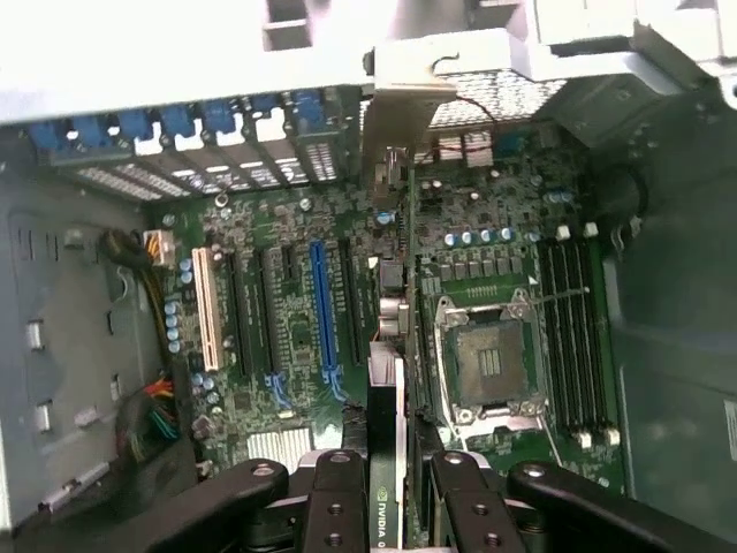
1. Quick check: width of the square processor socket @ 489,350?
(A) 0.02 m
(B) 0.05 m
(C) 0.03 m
(B) 0.05 m
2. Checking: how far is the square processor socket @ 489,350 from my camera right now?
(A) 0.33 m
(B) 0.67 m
(A) 0.33 m
